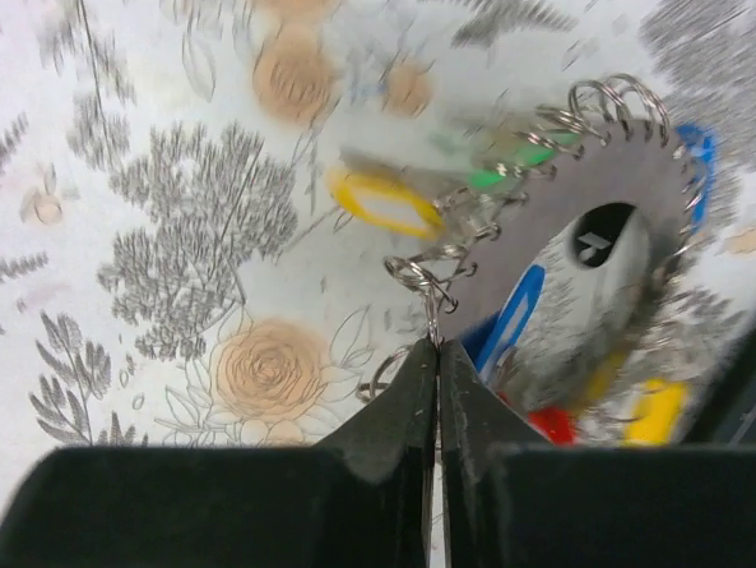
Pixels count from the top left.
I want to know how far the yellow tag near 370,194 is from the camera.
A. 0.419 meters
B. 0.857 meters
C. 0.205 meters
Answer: C.
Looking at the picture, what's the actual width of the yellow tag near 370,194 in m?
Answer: 0.018 meters
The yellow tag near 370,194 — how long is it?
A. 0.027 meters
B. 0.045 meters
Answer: B.
